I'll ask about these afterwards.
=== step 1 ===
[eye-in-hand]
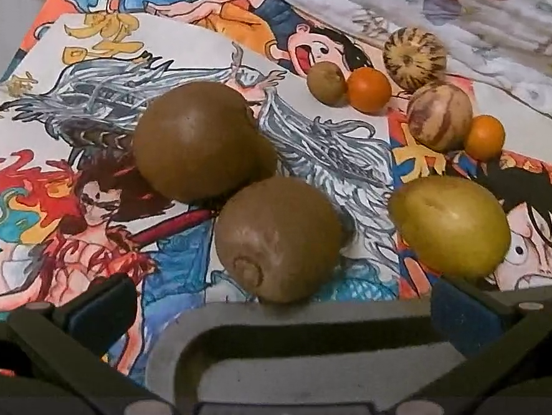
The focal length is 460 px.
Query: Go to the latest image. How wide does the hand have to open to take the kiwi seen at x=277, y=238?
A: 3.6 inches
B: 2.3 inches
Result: B
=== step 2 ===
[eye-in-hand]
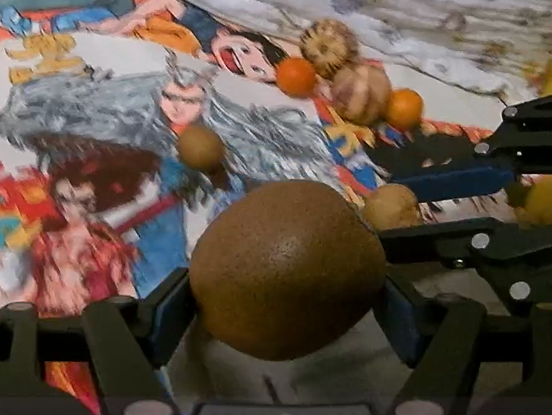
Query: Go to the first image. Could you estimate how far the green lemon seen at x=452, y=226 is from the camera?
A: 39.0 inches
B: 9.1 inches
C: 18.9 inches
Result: B
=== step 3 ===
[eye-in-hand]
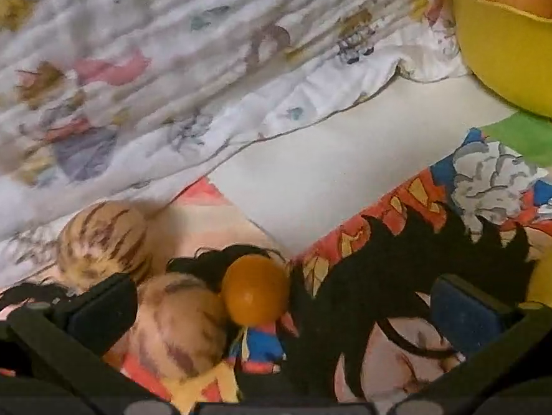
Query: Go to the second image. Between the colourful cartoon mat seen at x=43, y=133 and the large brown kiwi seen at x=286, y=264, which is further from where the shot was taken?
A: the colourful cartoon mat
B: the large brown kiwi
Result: A
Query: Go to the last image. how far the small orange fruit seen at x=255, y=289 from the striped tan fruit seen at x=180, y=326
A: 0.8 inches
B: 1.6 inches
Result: B
